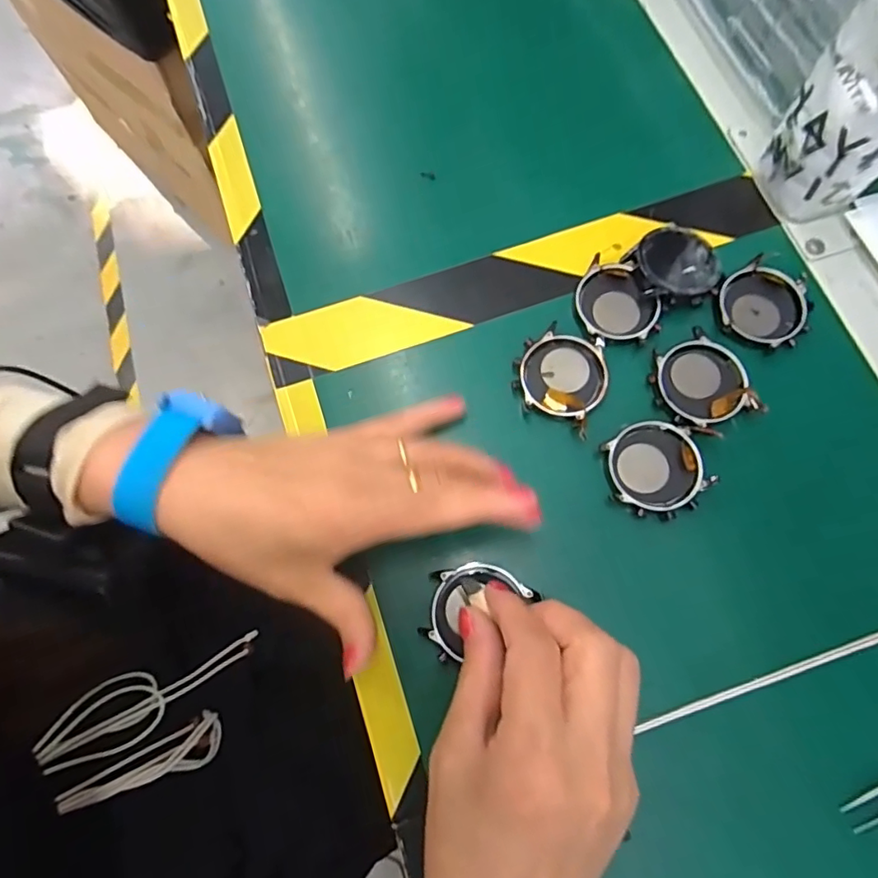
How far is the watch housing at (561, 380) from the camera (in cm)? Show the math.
Edge pixels: (521, 357), (604, 399)
Physical span ≈ 4.8 cm
Span in the image = sqrt((604 - 521)^2 + (399 - 357)^2) = 93 px
Focal length ≈ 550 px
Depth = focal length * physical span / span in the image = 550 * 4.8 / 93 = 28.4 cm
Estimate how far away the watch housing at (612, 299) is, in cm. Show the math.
Edge pixels: (598, 254), (598, 340)
Physical span ≈ 4.6 cm
Span in the image = 340 - 254 = 86 px
Depth = focal length * physical span / span in the image = 550 * 4.6 / 86 = 29.4 cm
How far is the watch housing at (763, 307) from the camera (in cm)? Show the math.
Edge pixels: (723, 281), (803, 331)
Physical span ≈ 5.0 cm
Span in the image = sqrt((803 - 723)^2 + (331 - 281)^2) = 94 px
Depth = focal length * physical span / span in the image = 550 * 5.0 / 94 = 29.3 cm
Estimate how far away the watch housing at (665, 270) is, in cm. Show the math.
Edge pixels: (648, 232), (699, 304)
Physical span ≈ 4.7 cm
Span in the image = sqrt((699 - 648)^2 + (304 - 232)^2) = 88 px
Depth = focal length * physical span / span in the image = 550 * 4.7 / 88 = 29.4 cm
